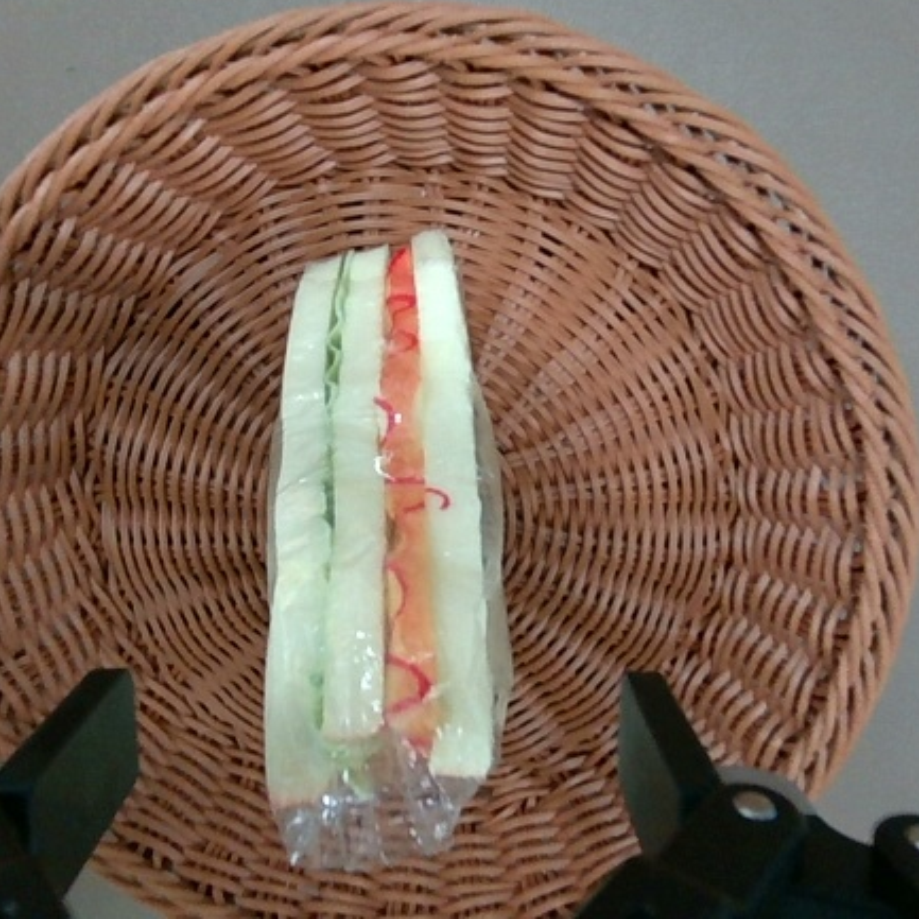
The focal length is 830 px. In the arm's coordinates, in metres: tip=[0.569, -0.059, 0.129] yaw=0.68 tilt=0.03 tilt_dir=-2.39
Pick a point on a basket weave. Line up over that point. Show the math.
Basket weave: at (682, 351)
Spot straight below the gripper: (386, 670)
Offset right in the image ≈ 0.085 m
Offset up in the image ≈ 0.056 m
Image right, in the arm's axes = (cos(yaw), sin(yaw)) = (cos(0.68), sin(0.68)) = (0.778, 0.629)
Image up, in the arm's axes = (-sin(yaw), cos(yaw)) = (-0.629, 0.778)
Move = offset right * image right + offset up * image up = 0.085 * (0.778, 0.629) + 0.056 * (-0.629, 0.778) = (0.031, 0.097) m
Goal = tip + move = (0.569, -0.059) + (0.031, 0.097) = (0.600, 0.038) m
Length of the move = sqrt(0.031^2 + 0.097^2) = 0.102 m
Lined up before moving (within 0.02 m)? 0.102 >= 0.02, so no
